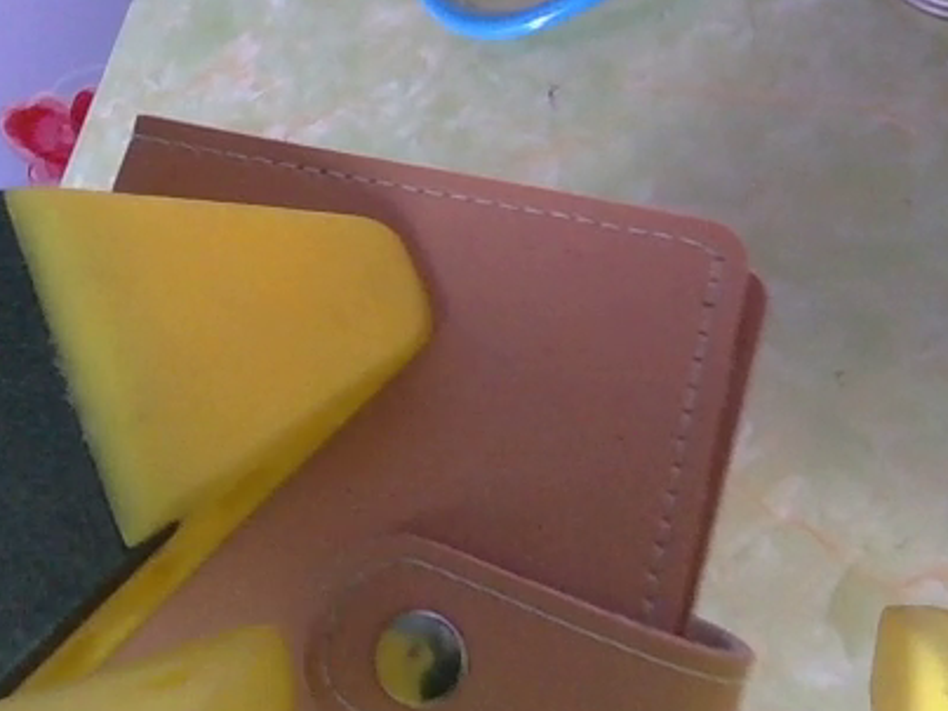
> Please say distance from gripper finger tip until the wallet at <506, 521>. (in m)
0.016m
